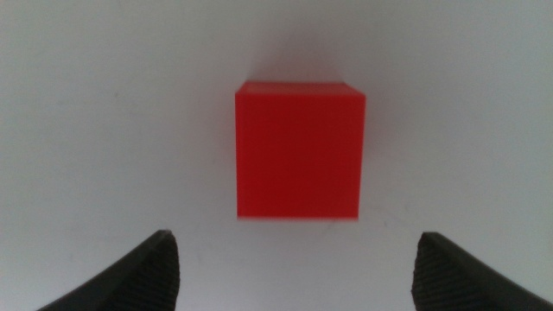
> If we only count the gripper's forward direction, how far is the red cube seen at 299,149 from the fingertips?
The along-axis distance from the fingertips to the red cube seen at 299,149 works out to 0.039 meters.
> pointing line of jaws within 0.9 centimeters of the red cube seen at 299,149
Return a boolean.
False
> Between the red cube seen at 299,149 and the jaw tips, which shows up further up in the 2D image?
In the 2D image, the red cube seen at 299,149 appears further up.
